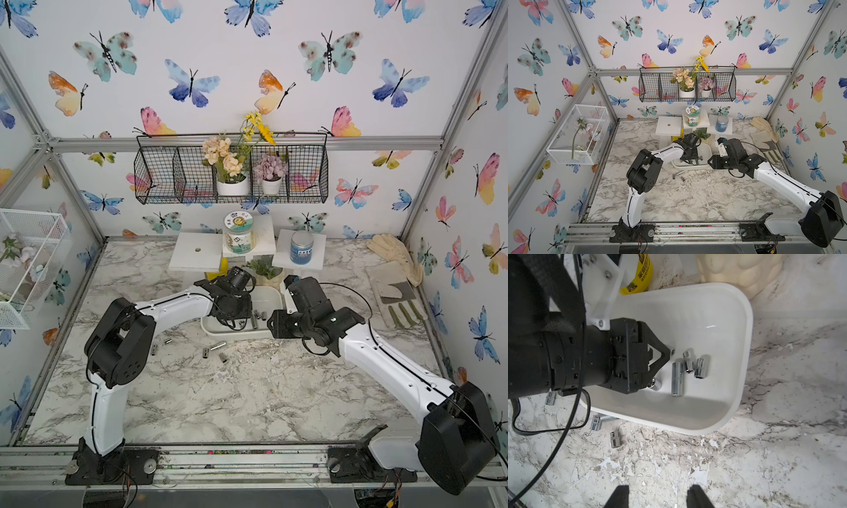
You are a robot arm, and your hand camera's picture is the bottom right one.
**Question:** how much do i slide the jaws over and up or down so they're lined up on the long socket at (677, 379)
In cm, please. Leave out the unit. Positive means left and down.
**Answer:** [-3.5, -0.4]

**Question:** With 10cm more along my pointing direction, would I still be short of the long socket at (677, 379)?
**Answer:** yes

